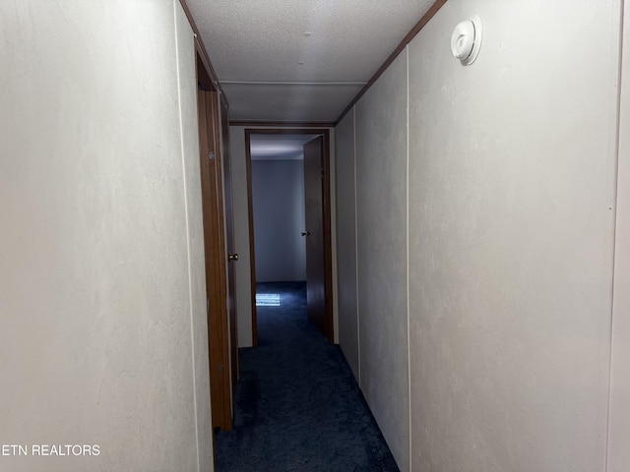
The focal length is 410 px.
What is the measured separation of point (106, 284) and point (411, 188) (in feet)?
4.65

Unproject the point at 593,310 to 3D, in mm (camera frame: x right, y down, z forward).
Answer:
(579, 155, 848)

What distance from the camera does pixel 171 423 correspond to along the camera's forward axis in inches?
47.1

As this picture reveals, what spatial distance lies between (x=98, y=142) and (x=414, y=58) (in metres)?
1.46

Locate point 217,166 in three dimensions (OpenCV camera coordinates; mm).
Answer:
(-609, -431, 2529)

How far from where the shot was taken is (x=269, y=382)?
130 inches

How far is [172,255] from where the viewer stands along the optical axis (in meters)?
1.25

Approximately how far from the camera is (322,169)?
13.4 ft

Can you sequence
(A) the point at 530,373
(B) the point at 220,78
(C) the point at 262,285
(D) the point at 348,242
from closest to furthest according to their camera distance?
(A) the point at 530,373
(B) the point at 220,78
(D) the point at 348,242
(C) the point at 262,285

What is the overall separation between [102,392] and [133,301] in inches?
8.8

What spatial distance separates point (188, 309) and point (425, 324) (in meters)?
0.98

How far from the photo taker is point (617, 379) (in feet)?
2.61

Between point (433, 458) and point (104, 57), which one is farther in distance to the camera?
point (433, 458)

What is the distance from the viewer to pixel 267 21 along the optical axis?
1.65 meters

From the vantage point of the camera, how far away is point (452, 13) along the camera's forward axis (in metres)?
1.41

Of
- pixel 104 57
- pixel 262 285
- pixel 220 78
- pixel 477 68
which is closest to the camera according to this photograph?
pixel 104 57

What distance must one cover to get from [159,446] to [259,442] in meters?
1.61

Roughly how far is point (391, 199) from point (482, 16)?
107cm

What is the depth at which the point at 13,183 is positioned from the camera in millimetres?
496

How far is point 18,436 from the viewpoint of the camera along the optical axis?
1.63 feet

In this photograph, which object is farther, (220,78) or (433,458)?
(220,78)

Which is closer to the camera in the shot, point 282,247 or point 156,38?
point 156,38

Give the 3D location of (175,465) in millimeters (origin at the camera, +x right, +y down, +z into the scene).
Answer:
(-419, 691, 1224)
